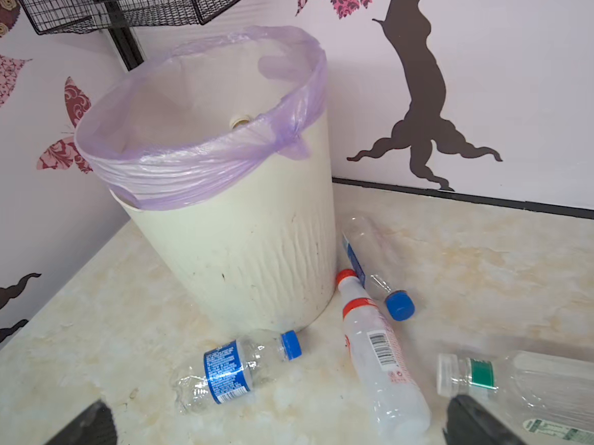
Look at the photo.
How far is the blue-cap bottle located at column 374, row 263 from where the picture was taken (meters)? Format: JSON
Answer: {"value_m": 0.455}
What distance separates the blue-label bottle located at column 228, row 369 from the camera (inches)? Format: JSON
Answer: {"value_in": 15.4}
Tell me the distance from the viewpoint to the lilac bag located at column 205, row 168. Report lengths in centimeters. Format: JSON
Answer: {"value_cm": 26.5}
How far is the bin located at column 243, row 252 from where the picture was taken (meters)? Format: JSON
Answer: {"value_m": 0.337}
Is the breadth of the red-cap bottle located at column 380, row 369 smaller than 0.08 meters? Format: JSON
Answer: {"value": true}
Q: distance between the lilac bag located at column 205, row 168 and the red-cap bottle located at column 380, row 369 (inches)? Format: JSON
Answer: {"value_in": 10.1}
